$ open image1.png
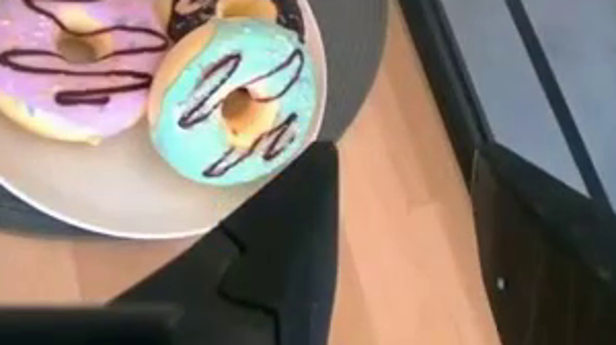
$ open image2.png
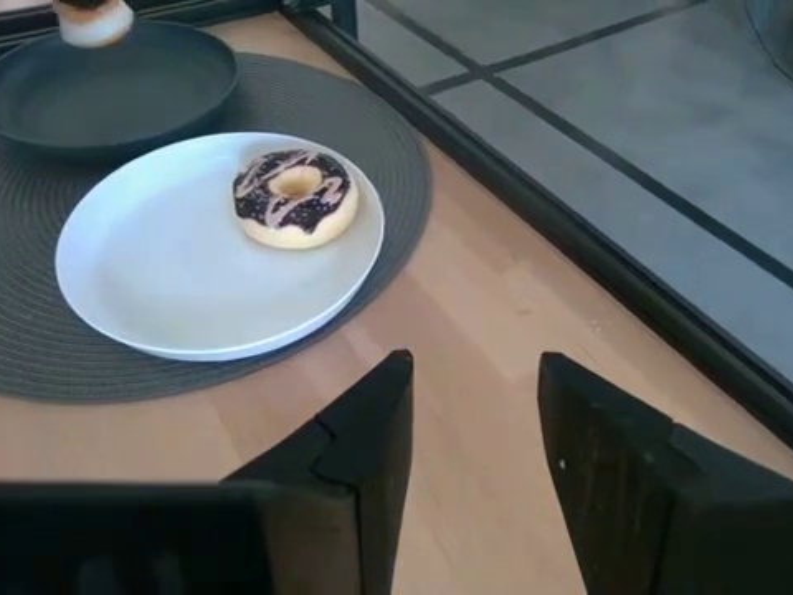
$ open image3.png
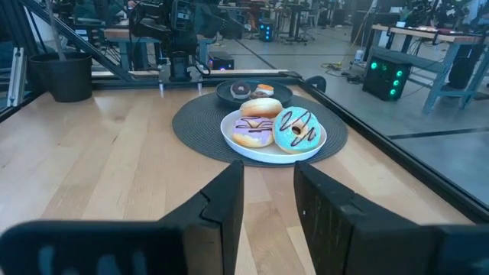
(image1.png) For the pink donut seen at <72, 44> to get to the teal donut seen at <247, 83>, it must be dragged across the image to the right.
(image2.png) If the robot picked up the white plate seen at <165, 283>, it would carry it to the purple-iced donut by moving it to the right in the frame.
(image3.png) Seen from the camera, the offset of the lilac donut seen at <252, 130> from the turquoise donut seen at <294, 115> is 3in left, 1in down and 0in forward.
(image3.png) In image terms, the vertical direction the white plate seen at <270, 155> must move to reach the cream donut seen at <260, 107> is up.
